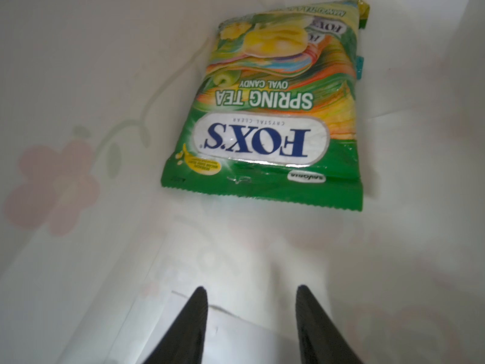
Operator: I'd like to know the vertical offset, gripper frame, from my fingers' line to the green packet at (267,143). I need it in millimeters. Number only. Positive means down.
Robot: -44
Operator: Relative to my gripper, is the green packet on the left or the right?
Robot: right
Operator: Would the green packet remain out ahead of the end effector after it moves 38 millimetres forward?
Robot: yep
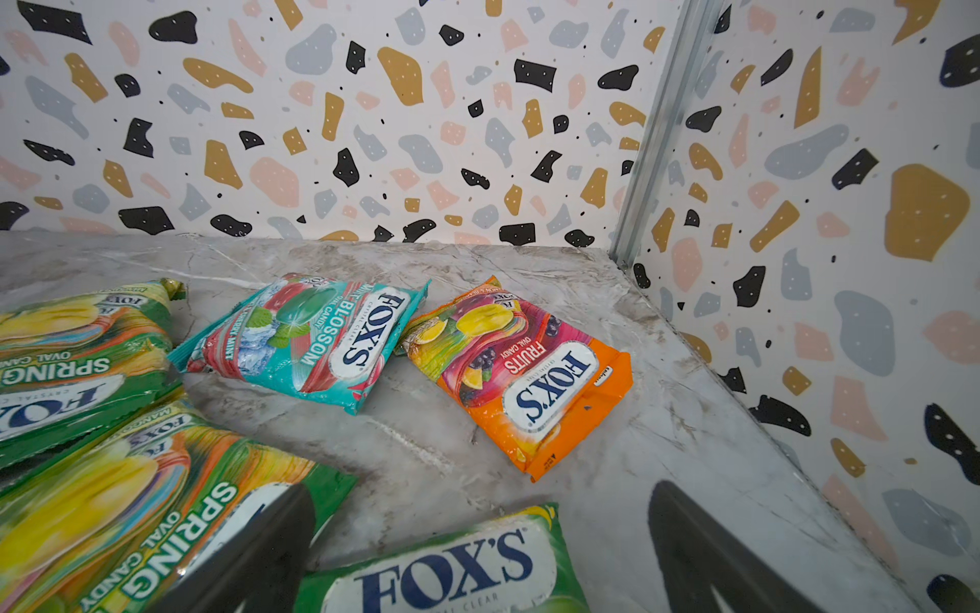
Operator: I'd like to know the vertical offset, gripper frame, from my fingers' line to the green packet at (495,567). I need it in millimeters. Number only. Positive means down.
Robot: 78
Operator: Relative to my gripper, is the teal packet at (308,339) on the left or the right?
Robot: left
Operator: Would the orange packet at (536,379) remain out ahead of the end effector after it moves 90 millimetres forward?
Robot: yep
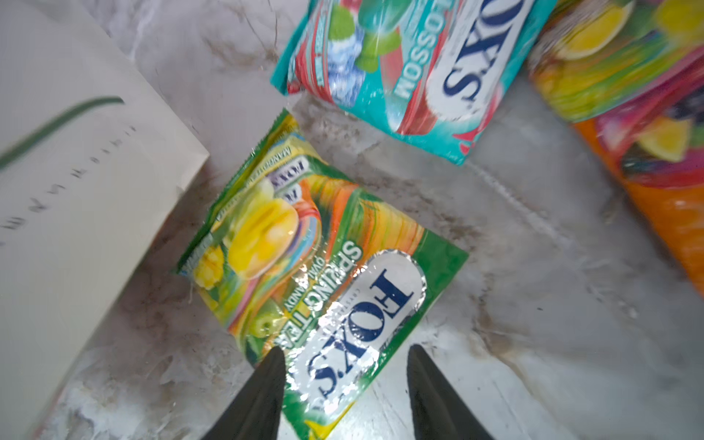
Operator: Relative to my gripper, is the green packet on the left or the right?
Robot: left
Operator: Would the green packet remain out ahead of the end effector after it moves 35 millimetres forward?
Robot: yep
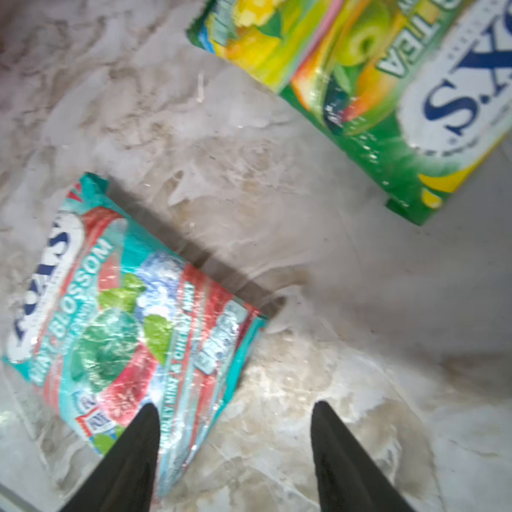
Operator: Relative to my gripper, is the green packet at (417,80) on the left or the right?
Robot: right
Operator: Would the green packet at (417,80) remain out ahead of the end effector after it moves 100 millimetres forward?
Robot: nope
